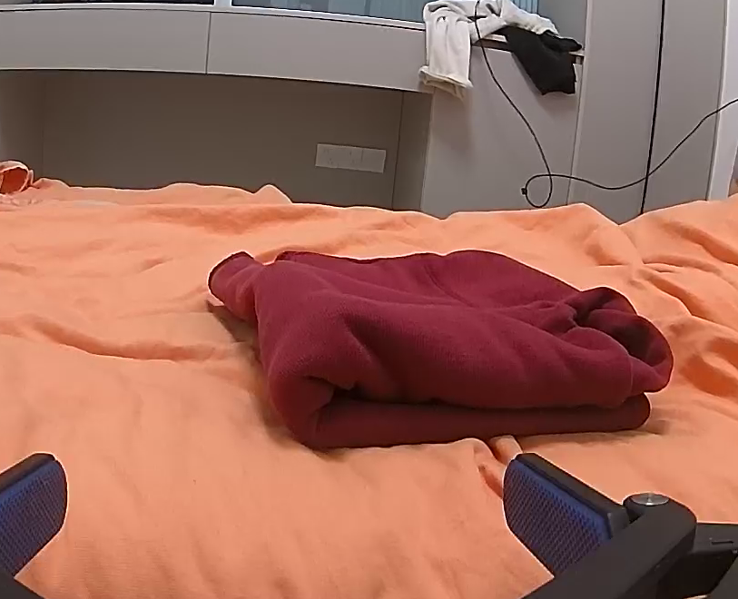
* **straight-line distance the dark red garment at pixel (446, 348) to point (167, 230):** 447 mm
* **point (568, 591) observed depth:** 75 mm
